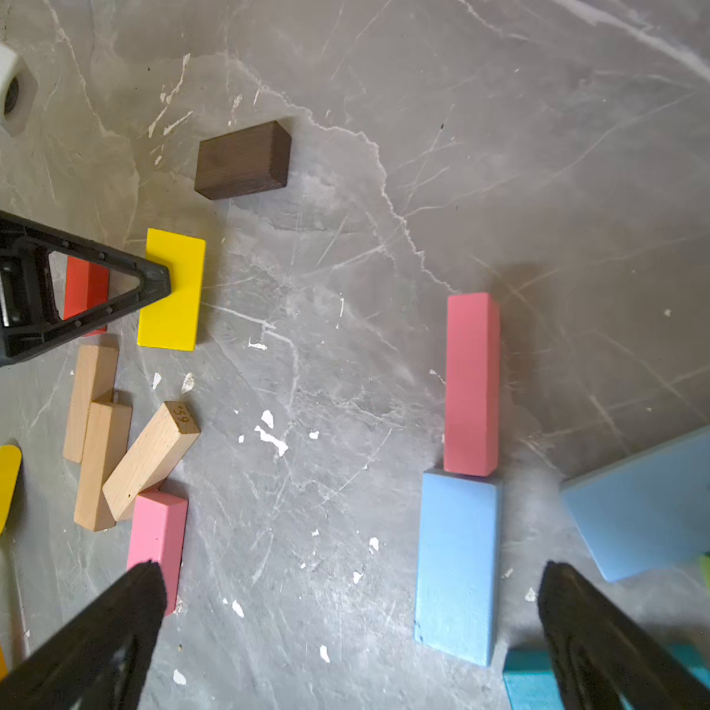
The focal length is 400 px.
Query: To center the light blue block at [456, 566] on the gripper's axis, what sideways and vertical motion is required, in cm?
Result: Move the gripper 4.2 cm right and 4.4 cm down.
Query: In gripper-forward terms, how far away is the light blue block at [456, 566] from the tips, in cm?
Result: The light blue block at [456, 566]: 3.9 cm.
